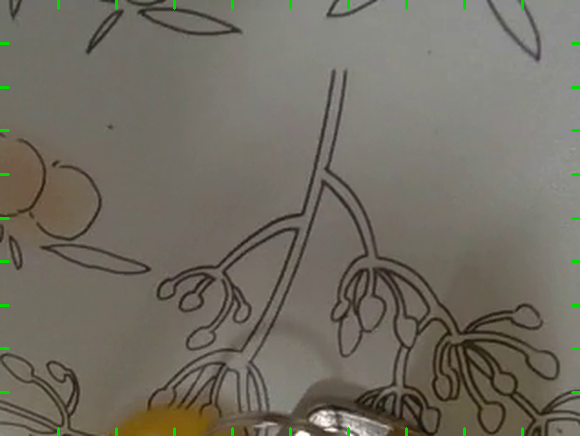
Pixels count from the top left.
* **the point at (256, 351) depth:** 89 millimetres
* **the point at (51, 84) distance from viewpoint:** 81 millimetres
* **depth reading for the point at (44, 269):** 88 millimetres
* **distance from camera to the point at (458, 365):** 88 millimetres
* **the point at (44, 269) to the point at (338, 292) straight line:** 37 millimetres
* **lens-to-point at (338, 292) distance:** 86 millimetres
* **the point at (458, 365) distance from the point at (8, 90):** 63 millimetres
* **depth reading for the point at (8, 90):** 81 millimetres
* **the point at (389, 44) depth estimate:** 77 millimetres
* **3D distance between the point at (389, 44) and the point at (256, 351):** 40 millimetres
